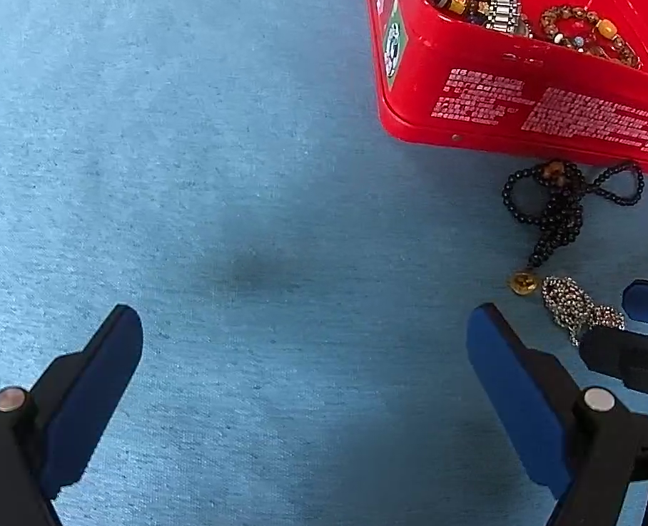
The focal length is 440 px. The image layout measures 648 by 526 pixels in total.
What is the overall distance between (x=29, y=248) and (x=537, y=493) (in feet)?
0.705

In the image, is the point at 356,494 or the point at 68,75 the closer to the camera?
the point at 356,494

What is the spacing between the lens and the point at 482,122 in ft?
0.569

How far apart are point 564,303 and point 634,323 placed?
4.8cm

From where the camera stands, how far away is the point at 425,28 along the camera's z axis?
0.135m

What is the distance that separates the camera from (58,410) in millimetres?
67

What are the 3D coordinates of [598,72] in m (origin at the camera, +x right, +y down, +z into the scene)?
(0.112, -0.071, 0.140)

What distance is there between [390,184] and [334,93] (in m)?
0.053

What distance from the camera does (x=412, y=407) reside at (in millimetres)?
144

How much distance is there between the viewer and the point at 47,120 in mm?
166

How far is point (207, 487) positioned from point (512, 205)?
0.162 m

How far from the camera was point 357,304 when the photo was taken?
0.511 ft

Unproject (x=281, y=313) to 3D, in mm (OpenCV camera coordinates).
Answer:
(-14, 17, 151)

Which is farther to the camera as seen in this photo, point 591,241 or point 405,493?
point 591,241

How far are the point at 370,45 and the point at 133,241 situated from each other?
15.3 centimetres

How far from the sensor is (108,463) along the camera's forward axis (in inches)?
4.81

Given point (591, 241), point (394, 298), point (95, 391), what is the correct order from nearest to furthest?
1. point (95, 391)
2. point (394, 298)
3. point (591, 241)

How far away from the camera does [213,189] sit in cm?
16.5

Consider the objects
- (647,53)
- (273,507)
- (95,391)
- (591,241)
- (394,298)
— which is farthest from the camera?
(647,53)

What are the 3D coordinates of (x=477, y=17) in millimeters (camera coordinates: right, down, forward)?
(94, -142, 221)

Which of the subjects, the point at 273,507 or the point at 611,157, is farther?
the point at 611,157

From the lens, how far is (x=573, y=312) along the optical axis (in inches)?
6.23

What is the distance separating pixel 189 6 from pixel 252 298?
0.555 feet
